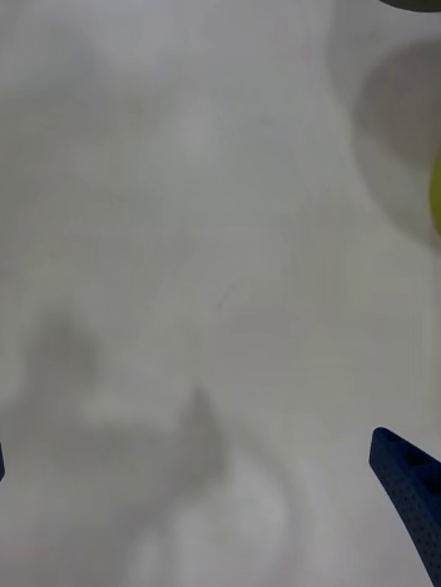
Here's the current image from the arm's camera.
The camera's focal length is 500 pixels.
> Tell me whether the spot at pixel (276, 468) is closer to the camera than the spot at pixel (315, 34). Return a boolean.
True
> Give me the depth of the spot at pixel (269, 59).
About 44.7 centimeters.
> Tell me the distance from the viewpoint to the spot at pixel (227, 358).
About 36.3 centimeters.
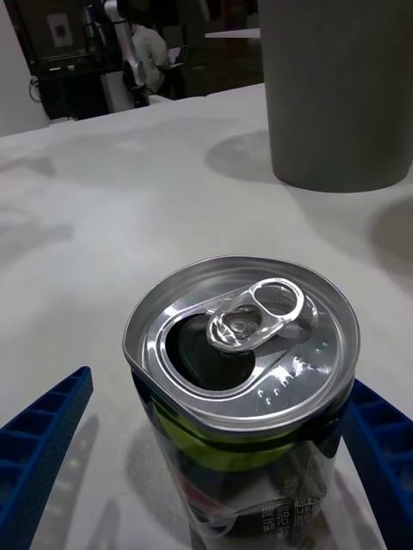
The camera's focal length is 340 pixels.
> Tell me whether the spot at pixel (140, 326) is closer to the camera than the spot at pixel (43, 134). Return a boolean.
True
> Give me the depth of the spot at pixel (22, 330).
About 23.0 centimeters.
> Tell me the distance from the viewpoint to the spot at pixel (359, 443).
About 10.4 centimeters.
